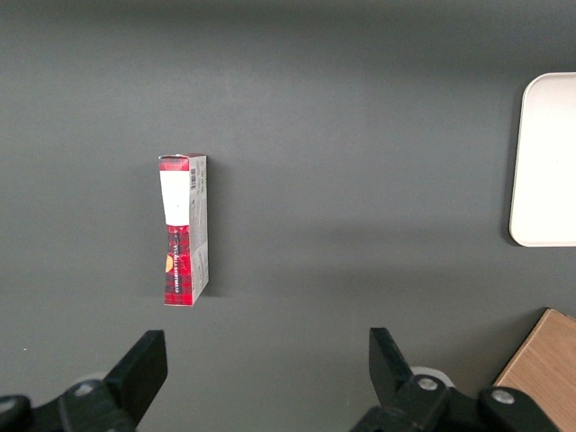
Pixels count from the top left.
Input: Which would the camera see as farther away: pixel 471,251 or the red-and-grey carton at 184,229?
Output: Pixel 471,251.
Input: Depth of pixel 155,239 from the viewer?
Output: 54 cm.
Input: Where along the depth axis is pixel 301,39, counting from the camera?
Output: 49 cm.
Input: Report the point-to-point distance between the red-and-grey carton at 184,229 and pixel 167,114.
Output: 18 cm.
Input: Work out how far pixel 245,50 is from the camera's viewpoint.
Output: 49 cm.
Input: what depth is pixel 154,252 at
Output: 55 cm.
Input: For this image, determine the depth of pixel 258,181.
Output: 53 cm.
